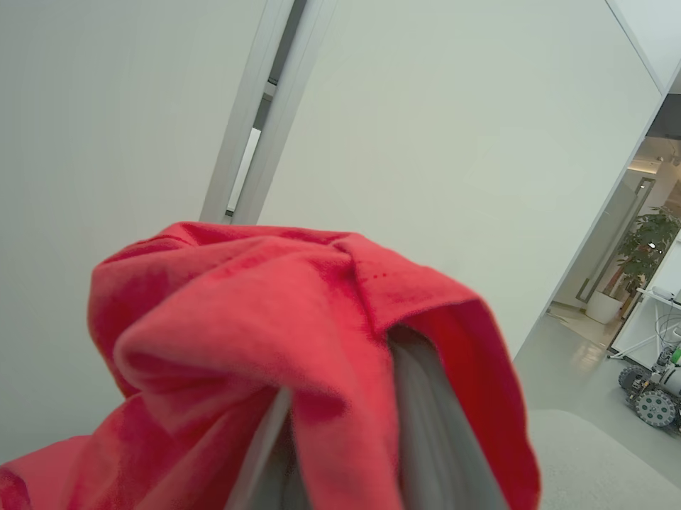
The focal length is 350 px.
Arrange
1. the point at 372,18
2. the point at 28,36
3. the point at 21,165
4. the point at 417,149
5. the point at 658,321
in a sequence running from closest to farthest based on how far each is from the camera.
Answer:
the point at 28,36 < the point at 21,165 < the point at 372,18 < the point at 417,149 < the point at 658,321

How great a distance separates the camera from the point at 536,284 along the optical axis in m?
0.99

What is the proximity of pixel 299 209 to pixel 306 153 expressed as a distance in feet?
0.30

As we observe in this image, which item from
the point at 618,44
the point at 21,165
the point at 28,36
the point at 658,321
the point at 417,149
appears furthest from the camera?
the point at 658,321

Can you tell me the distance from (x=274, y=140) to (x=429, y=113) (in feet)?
0.93

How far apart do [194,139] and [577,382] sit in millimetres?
2468

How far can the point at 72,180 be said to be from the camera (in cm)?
45.1

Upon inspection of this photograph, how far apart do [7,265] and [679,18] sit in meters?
1.55

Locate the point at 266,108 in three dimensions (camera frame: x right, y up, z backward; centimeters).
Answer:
(-10.7, 21.3, -51.0)

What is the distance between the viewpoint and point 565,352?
2454mm

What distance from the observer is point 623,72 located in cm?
78.1

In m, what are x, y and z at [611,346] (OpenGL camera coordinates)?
(2.403, -0.811, -2.894)

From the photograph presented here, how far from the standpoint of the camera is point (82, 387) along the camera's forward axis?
0.56 m

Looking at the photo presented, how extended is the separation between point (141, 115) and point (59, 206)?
0.513 ft

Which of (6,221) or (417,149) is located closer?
(6,221)

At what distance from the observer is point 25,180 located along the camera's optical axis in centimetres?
43.0

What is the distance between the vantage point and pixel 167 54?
17.14 inches

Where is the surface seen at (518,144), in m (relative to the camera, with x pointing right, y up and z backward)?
(0.390, 0.242, -0.737)

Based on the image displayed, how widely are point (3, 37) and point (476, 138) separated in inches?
27.78

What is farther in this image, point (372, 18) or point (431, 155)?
point (431, 155)

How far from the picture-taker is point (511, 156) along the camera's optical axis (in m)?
0.74

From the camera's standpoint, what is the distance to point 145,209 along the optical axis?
50.0 cm

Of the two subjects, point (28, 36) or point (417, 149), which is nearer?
point (28, 36)
